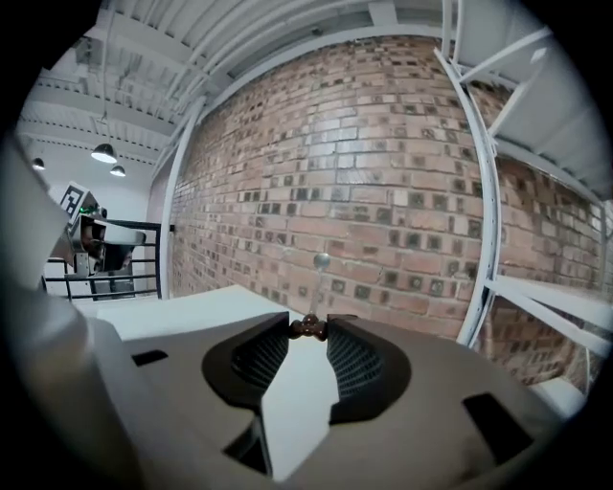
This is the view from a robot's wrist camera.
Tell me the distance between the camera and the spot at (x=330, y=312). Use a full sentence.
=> From the look of it, the spot at (x=330, y=312) is 474 mm from the camera.
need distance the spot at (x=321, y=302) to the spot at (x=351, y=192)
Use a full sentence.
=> Measured in 3D, the distance from the spot at (x=321, y=302) to the spot at (x=351, y=192) is 397 mm.
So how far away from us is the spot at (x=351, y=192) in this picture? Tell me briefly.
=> The depth of the spot at (x=351, y=192) is 456 mm.
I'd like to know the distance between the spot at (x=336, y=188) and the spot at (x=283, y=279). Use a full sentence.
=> Measured in 3D, the distance from the spot at (x=336, y=188) to the spot at (x=283, y=279) is 406 mm.
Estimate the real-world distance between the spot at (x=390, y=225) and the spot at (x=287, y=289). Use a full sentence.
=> The 3D distance between the spot at (x=390, y=225) and the spot at (x=287, y=289) comes to 439 mm.
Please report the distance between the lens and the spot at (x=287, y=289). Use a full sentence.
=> In this image, the depth of the spot at (x=287, y=289) is roughly 560 mm.
